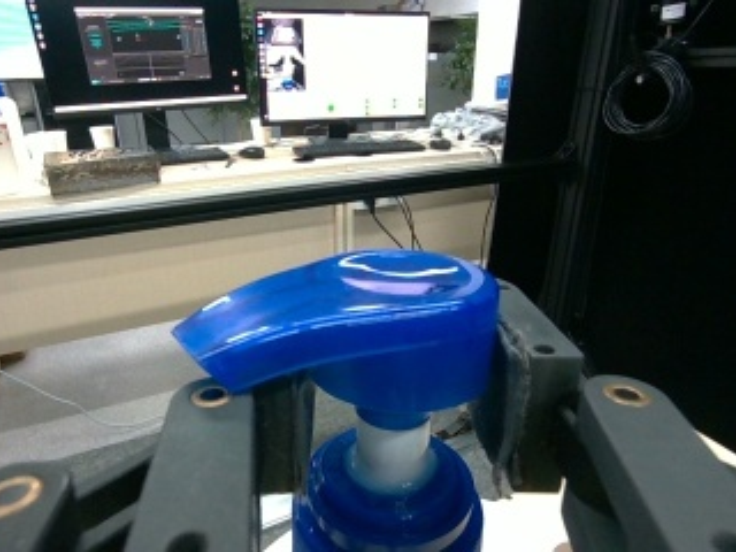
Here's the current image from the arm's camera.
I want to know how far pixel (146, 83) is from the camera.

The z-distance from the camera to pixel (146, 83) is 1.54 metres.

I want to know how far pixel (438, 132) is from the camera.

The z-distance from the camera to pixel (438, 132) is 1.90 metres.

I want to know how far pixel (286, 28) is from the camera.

The z-distance from the camera to pixel (286, 28) is 1.58 metres.

